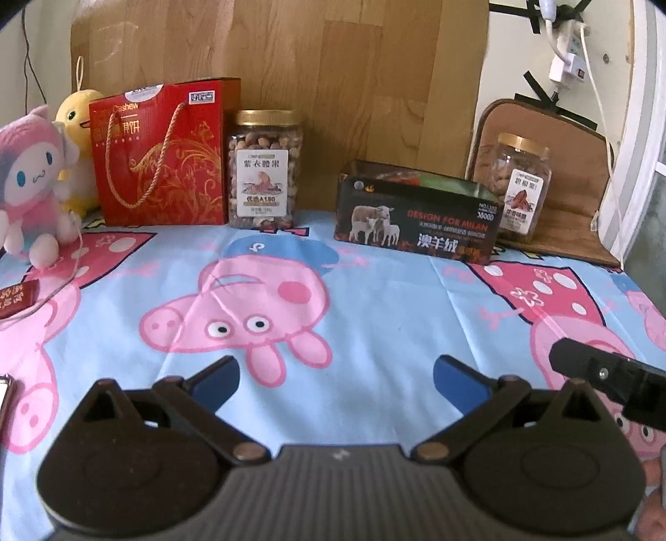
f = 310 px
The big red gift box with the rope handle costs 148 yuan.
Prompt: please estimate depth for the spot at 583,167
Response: 45.5 cm.

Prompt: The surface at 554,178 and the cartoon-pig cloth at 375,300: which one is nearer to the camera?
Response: The cartoon-pig cloth at 375,300.

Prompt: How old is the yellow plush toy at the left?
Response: The photo can't tell me how old the yellow plush is.

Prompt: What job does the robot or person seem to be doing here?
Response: It isn't clear, but it may be about to handle the packaged items at the back of the table.

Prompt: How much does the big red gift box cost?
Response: The big red gift box costs 148 yuan.

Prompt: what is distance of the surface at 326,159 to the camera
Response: 47.3 cm.

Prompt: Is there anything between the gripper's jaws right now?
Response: Nothing, the jaws are open.

